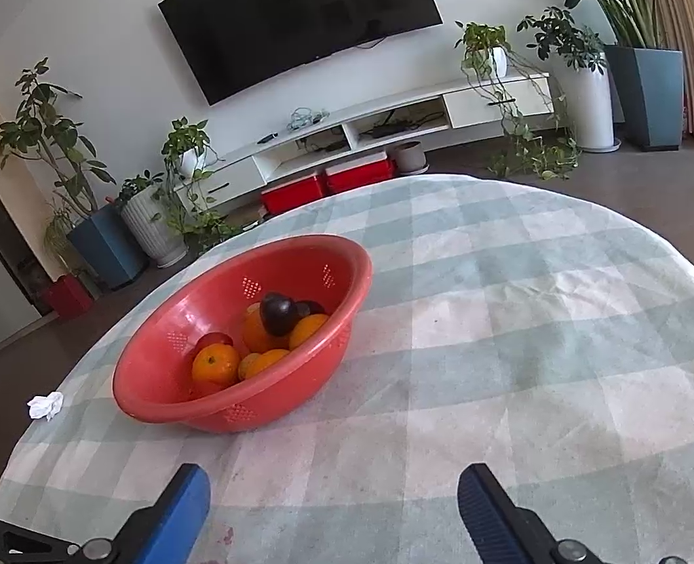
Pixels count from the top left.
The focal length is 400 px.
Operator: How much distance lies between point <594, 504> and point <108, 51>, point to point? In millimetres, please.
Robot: 2914 mm
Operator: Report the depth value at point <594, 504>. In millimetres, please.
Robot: 128 mm
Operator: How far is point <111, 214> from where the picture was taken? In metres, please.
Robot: 2.293 m
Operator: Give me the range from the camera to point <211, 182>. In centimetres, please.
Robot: 208.8 cm
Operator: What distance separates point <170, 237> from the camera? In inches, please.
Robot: 90.7 in
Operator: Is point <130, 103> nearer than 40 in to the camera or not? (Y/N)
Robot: N
